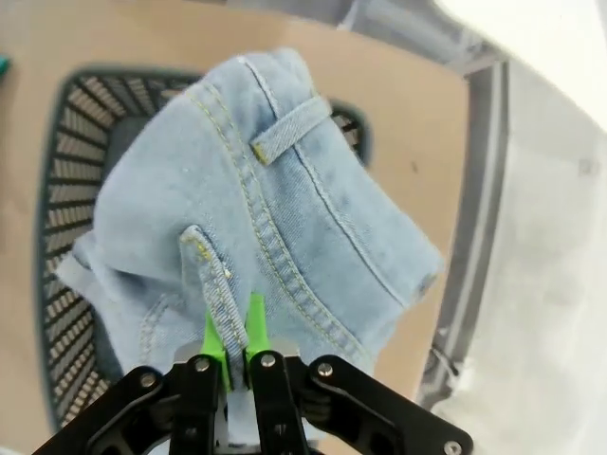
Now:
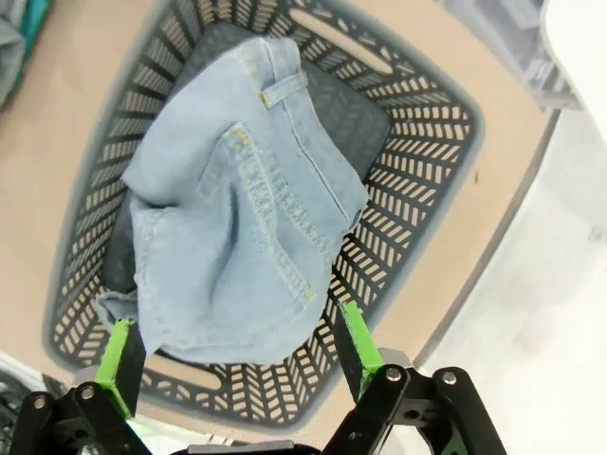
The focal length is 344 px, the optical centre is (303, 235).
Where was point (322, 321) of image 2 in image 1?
hidden
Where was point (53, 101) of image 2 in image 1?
[12, 233]
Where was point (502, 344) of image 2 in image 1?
[535, 309]
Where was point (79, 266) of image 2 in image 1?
[65, 368]
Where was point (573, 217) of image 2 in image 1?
[557, 160]
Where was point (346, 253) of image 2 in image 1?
hidden
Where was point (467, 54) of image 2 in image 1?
[357, 54]
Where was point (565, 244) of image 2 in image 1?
[559, 189]
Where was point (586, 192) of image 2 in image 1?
[561, 131]
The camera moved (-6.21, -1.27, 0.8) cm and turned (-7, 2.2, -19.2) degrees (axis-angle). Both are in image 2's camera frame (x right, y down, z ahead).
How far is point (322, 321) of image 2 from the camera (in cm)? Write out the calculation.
In image 1: hidden, so can't triangulate
Depth ≈ 29.1 cm
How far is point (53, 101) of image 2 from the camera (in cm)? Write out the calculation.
In image 1: (12, 233)
Lens distortion: too large to triangulate
Depth ≈ 24.1 cm
